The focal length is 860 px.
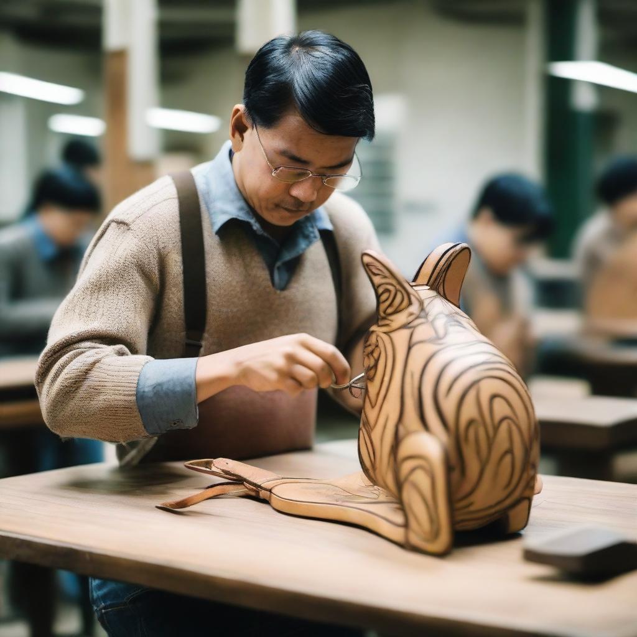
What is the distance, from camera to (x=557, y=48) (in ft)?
19.4

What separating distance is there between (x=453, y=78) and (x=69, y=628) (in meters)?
4.96

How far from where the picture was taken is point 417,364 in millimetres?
1167

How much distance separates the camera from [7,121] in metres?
7.02

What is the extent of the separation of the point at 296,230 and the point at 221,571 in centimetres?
87

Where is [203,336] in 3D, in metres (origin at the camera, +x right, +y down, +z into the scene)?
(-0.22, 0.03, 1.64)

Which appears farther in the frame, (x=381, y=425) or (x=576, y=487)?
(x=576, y=487)

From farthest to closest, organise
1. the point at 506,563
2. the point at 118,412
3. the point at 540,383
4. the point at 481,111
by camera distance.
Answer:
1. the point at 481,111
2. the point at 540,383
3. the point at 118,412
4. the point at 506,563

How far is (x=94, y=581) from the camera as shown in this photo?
4.97 feet

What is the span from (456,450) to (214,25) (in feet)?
23.0

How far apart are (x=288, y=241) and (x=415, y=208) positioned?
512cm

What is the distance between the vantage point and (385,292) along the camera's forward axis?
124 centimetres

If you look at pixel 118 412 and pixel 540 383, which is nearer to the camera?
pixel 118 412

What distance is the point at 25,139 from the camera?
716cm

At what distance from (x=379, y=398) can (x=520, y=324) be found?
2.48m

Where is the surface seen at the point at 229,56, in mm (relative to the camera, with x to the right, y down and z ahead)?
(-774, -2290, 7547)

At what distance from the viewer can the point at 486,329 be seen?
3453mm

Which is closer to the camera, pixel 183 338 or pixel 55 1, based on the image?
pixel 183 338

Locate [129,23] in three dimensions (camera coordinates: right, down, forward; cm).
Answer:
(-77, -121, 353)

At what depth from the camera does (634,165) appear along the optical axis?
424 centimetres

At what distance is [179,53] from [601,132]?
152 inches

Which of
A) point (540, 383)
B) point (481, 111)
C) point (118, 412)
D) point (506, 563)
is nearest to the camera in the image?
point (506, 563)

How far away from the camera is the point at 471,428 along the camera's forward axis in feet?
3.60
